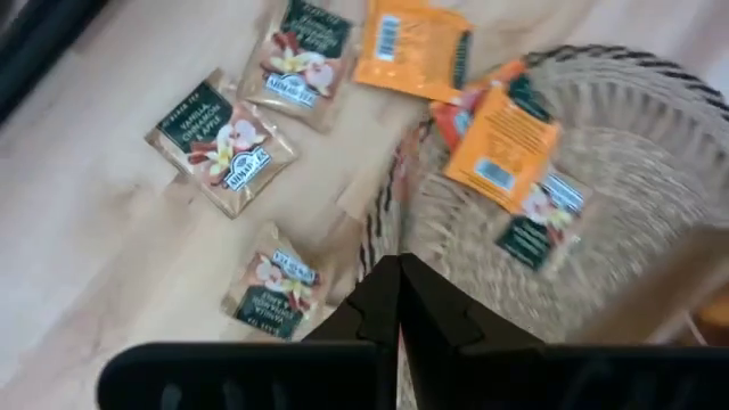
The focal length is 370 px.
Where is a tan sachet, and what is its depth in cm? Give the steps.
Pixel: (216, 138)
Edges: (181, 103), (264, 186)
Span in the image = √((264 − 181)² + (186 − 103)²) = 117 px
Actual span ≈ 7.4 cm
Depth = focal length × actual span ÷ span in the image = 370 × 7.4 ÷ 117 = 23.4 cm
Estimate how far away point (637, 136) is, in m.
0.286
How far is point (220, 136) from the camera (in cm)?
24.0
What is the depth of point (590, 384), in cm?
3.6
